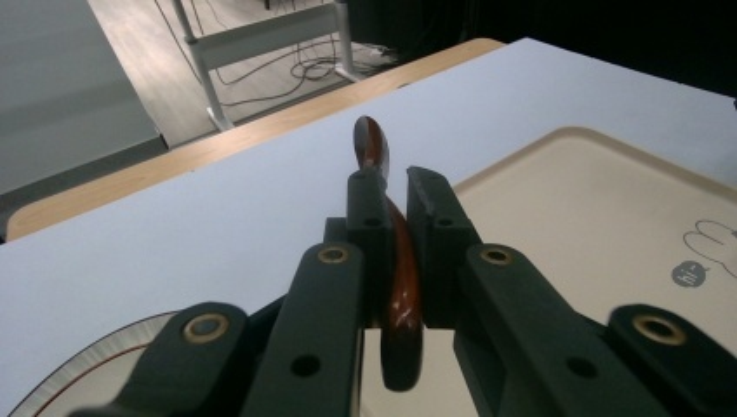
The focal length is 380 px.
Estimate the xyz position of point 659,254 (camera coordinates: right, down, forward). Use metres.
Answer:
(0.237, 0.037, 0.304)

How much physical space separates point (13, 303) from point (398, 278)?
38.9 centimetres

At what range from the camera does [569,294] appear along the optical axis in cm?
28.3

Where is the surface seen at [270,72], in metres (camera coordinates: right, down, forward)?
(-0.606, -0.842, 2.316)

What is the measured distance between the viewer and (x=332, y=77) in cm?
221.7

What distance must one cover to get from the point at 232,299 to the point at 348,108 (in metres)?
0.317

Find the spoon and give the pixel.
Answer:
(372, 145)

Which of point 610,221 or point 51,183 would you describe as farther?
point 51,183

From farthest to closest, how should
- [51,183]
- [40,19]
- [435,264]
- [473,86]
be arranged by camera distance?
[51,183] → [40,19] → [473,86] → [435,264]

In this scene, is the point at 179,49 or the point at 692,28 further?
the point at 179,49

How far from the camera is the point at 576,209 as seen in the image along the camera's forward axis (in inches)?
13.67

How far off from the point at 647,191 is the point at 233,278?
389mm

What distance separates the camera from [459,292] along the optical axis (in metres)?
0.083

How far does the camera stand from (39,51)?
129.2cm

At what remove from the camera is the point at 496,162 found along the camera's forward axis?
0.390m

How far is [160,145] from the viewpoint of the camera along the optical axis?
1692 mm

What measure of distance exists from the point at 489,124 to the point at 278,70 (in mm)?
2139

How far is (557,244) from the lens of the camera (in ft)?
1.049
